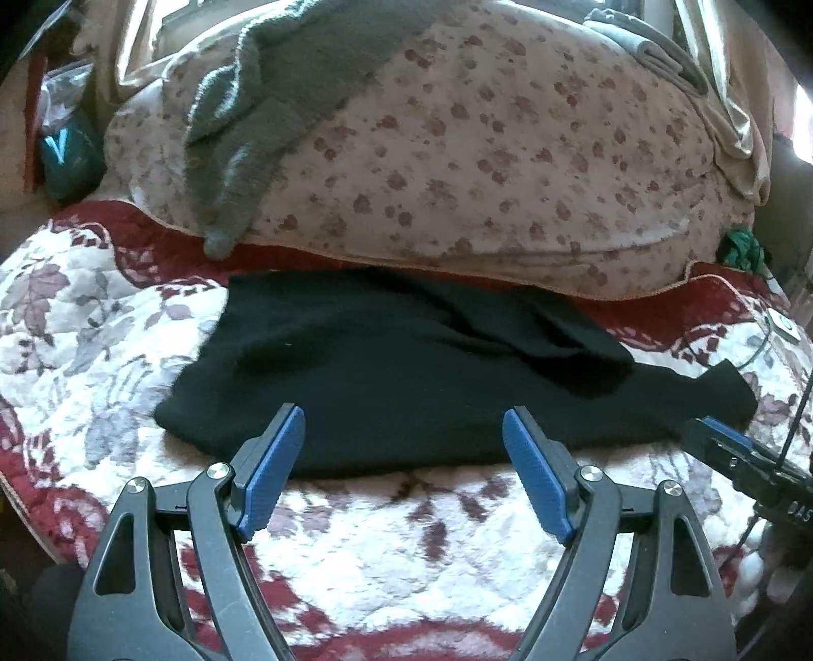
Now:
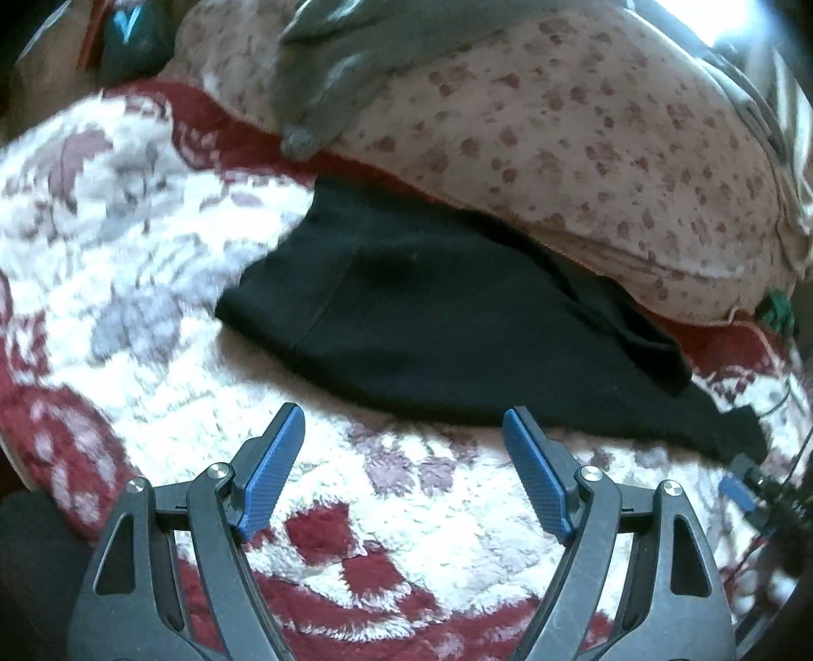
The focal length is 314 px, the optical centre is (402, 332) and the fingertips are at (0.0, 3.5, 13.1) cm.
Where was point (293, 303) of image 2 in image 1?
[213, 400]
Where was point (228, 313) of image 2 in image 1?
[166, 419]
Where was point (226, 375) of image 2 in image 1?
[171, 464]
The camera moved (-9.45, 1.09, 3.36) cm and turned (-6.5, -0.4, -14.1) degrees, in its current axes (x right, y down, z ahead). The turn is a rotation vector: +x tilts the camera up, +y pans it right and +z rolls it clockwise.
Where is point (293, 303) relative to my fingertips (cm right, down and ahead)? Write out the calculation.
In image 1: (213, 400)
Lens distortion: too large to triangulate
Depth ≈ 16.1 cm
Right of the camera ≈ -5.9 cm
Down from the camera ≈ -1.6 cm
From the fingertips = (right, down, depth) − fingertips = (-5.9, -1.6, 16.1) − (0.0, 3.5, 13.1) = (-5.9, -5.1, 3.0) cm
Between the fingers? no
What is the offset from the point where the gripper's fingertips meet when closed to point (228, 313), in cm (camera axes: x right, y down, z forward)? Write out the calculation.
In image 1: (166, 419)
Lens distortion: too large to triangulate
Depth ≈ 14.7 cm
Right of the camera ≈ -9.2 cm
Down from the camera ≈ -1.0 cm
From the fingertips = (right, down, depth) − fingertips = (-9.2, -1.0, 14.7) − (0.0, 3.5, 13.1) = (-9.2, -4.5, 1.6) cm
Between the fingers? no
